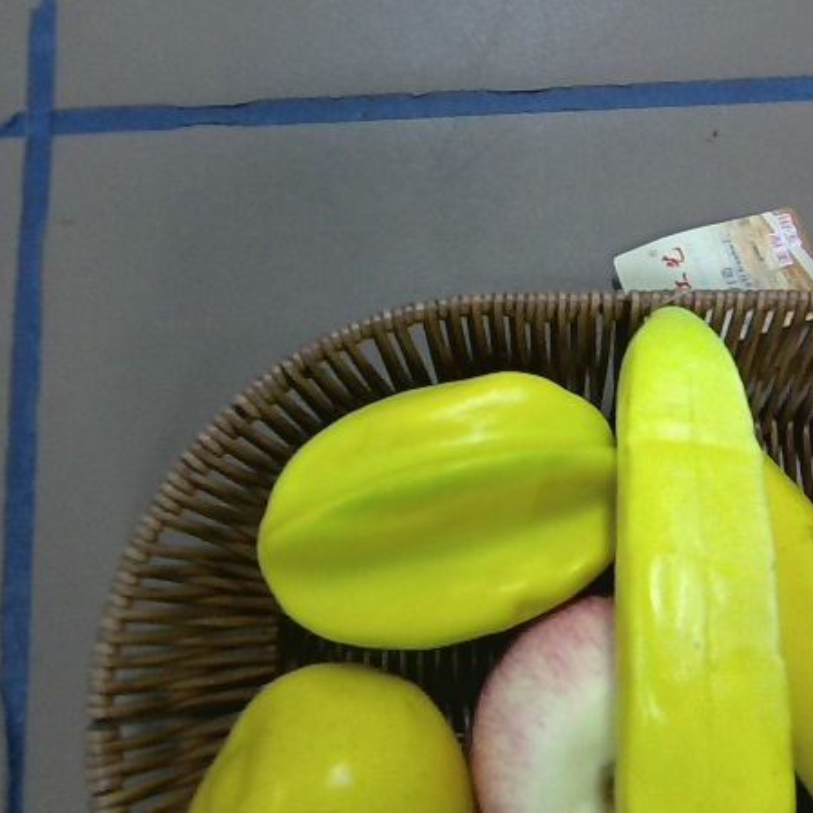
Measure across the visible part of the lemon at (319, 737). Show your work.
Physical size ~ 5.9 cm
Endpoints: (229, 737), (455, 737)
Size in the image = 455 - 229 = 226 px
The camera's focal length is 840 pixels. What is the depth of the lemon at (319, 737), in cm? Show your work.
Depth = focal length * physical size / size in the image = 840 * 5.9 / 226 = 21.9 cm
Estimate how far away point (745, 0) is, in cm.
32.1
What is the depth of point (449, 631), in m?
0.22
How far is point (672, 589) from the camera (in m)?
0.18
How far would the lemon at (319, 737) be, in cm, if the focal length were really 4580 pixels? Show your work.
Depth = focal length * physical size / size in the image = 4580 * 5.9 / 226 = 119.6 cm
